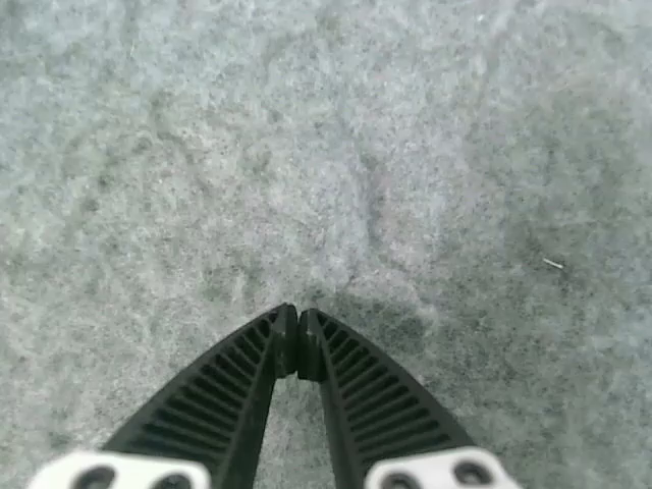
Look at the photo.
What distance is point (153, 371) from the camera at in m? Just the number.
0.135
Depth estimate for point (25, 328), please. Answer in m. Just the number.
0.137
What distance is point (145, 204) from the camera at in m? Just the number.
0.140
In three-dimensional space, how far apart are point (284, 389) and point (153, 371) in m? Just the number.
0.039
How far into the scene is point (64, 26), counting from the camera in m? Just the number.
0.145
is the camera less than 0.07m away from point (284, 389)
no
